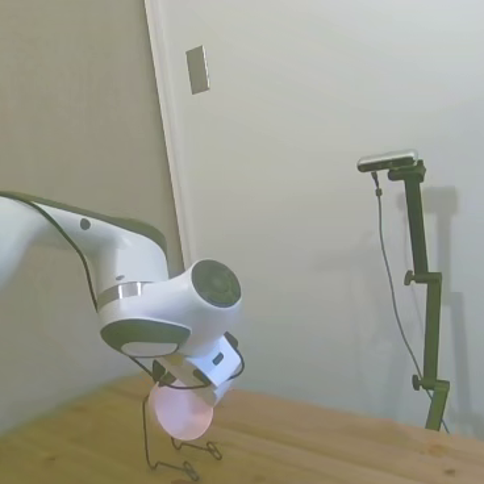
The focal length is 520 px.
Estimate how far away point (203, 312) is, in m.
0.619
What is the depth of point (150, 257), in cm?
65.5
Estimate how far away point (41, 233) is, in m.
0.579
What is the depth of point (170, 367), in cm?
81.2
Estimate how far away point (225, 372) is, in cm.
74.7
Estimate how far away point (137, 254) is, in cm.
64.8
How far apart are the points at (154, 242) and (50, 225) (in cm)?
14.0
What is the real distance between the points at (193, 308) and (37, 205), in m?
0.208
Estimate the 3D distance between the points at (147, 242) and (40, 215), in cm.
14.6
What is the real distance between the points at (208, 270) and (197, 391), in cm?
24.8
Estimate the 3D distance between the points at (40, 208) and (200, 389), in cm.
36.7
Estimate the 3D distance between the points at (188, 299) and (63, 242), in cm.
16.5
